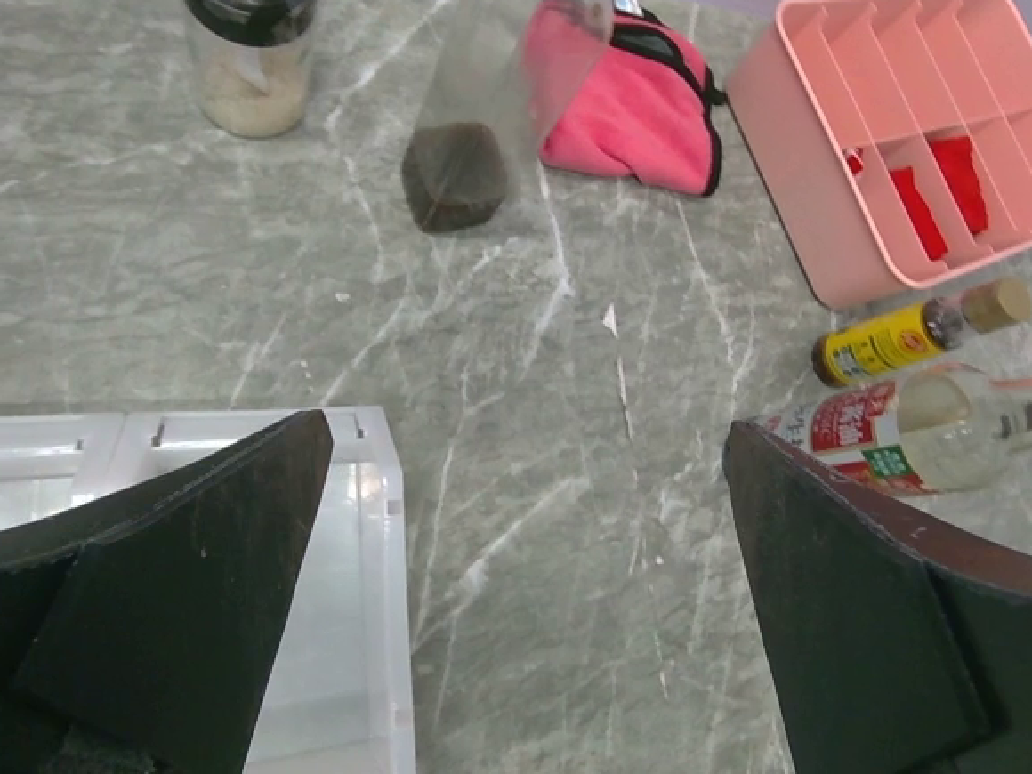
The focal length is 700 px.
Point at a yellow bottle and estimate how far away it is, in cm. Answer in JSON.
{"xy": [903, 335], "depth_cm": 46.5}
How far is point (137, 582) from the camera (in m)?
0.082
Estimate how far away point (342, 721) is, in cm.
35.4
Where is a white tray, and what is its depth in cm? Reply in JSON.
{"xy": [353, 632], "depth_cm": 36.7}
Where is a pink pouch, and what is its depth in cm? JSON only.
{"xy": [623, 89], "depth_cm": 51.4}
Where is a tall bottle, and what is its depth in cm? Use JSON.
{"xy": [477, 116], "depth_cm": 34.4}
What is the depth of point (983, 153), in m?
0.615
